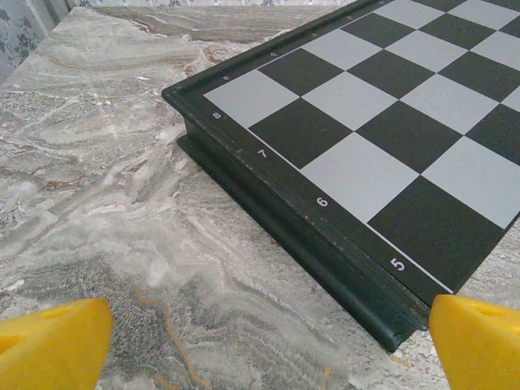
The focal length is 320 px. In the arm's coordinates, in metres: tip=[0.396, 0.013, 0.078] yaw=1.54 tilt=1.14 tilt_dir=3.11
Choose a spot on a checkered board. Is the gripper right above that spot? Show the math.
Checkered board: pixel (379, 117)
Where the gripper would land: (269, 362)
Gap right in the picture ~ 0.061 m
Gap up in the picture ~ 0.111 m
Picture right, in the arm's axes = (cos(yaw), sin(yaw)) = (cos(1.54), sin(1.54)) = (0.031, 1.000)
Picture up, in the arm's axes = (-sin(yaw), cos(yaw)) = (-1.000, 0.031)
Move = gap right * picture right + gap up * picture up = 0.061 * (0.031, 1.000) + 0.111 * (-1.000, 0.031) = (-0.109, 0.064) m
Target = tip + move = (0.396, 0.013) + (-0.109, 0.064) = (0.287, 0.077) m
Length of the move = sqrt((-0.109)**2 + 0.064**2) = 0.126 m
Lined up (within 0.02 m)? 0.126 >= 0.02, so no
